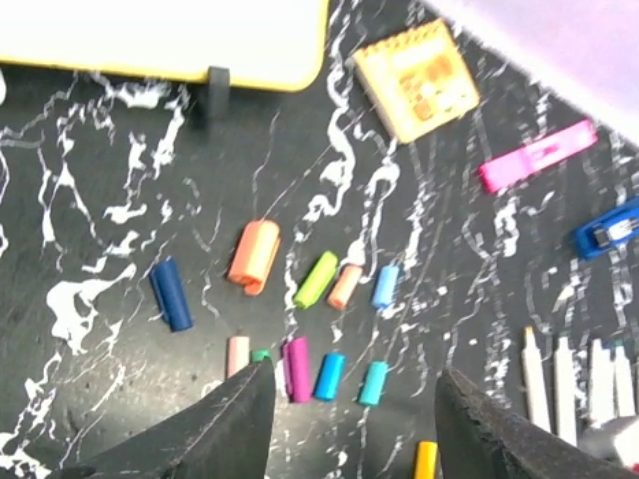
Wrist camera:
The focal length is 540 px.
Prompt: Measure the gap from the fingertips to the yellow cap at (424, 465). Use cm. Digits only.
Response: 25.2

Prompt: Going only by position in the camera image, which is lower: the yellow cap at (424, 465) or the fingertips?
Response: The yellow cap at (424, 465)

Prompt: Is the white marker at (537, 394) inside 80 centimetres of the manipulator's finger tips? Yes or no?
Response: Yes

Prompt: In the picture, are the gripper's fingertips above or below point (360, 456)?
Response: Above

